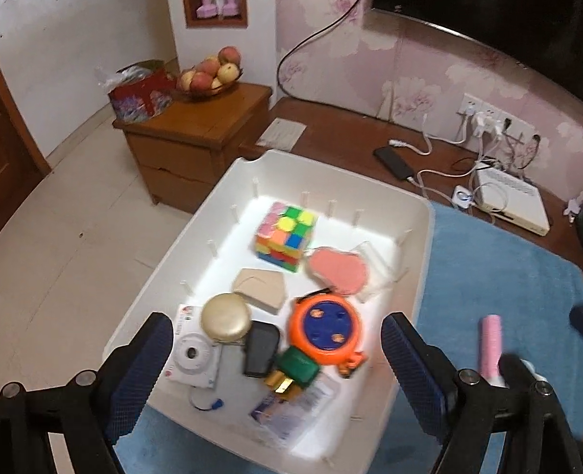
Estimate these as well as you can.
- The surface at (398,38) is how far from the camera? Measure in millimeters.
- 799 millimeters
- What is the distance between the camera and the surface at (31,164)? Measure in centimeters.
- 129.7 centimeters
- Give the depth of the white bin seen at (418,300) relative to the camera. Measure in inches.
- 10.0 inches
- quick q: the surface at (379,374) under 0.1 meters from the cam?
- No
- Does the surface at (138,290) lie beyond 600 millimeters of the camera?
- Yes
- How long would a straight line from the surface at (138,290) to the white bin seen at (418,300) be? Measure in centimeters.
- 107.6 centimeters
